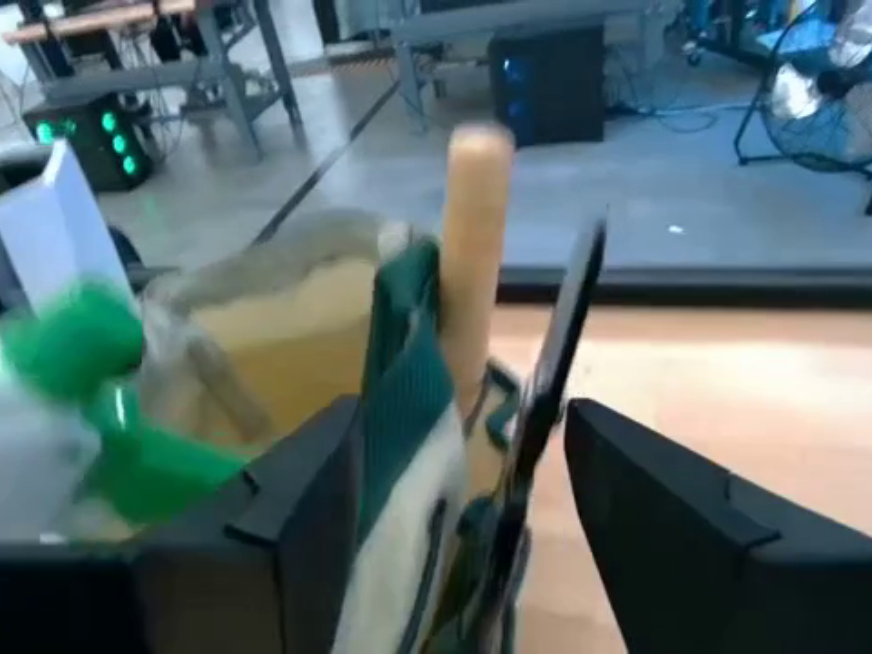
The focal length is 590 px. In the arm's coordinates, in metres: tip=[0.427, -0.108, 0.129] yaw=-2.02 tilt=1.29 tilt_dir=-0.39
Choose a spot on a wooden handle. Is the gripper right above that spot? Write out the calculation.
Wooden handle: pixel (475, 271)
Where the gripper would land: below the picture
Gap right in the picture ≈ 0.004 m
Gap up in the picture ≈ 0.067 m
Picture right, in the arm's axes = (cos(yaw), sin(yaw)) = (cos(-2.02), sin(-2.02)) = (-0.434, -0.901)
Picture up, in the arm's axes = (-sin(yaw), cos(yaw)) = (0.901, -0.434)
Move = gap right × picture right + gap up × picture up = 0.004 × (-0.434, -0.901) + 0.067 × (0.901, -0.434) = (0.059, -0.033) m
New position = tip + move = (0.427, -0.108) + (0.059, -0.033) = (0.486, -0.141) m
Distance to move = √(0.059² + (-0.033)²) = 0.068 m
Lined up (within 0.02 m)? 0.068 ≥ 0.02, so no
